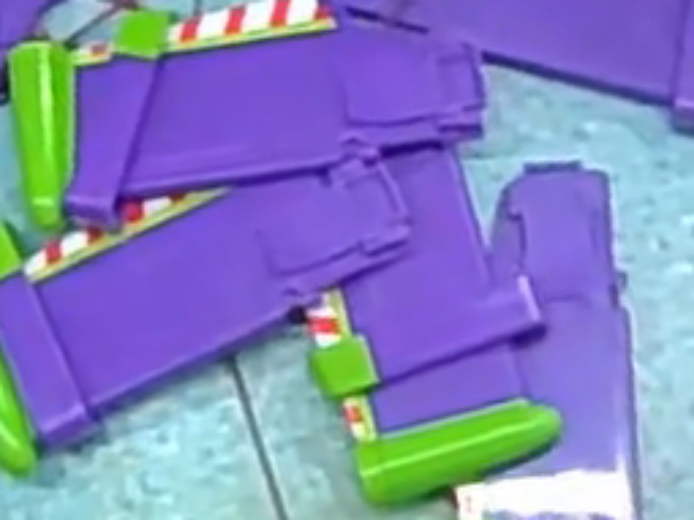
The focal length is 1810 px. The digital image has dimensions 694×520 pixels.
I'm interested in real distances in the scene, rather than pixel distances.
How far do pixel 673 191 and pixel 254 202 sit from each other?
82 millimetres

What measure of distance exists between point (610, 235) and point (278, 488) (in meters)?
0.08

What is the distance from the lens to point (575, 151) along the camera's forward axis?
0.36m

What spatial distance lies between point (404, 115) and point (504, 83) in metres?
0.03

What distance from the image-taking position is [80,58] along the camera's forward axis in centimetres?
35.8

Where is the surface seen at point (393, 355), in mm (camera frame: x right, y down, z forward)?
(9, 18, 341)

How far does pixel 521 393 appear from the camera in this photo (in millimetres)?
338

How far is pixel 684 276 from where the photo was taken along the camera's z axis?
0.35 metres

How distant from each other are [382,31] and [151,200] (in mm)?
56

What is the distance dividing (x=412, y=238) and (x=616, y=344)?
44 mm

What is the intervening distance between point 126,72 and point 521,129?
79mm

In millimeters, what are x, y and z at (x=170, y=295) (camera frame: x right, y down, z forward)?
(-34, 7, 348)

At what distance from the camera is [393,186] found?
1.139 feet

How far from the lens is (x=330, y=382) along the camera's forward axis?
1.118 ft

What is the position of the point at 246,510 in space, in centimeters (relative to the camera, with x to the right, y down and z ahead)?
(-1.9, 4.8, 35.1)

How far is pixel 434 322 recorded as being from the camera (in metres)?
0.34

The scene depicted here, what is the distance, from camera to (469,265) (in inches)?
13.55

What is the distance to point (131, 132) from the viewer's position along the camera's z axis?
351 mm
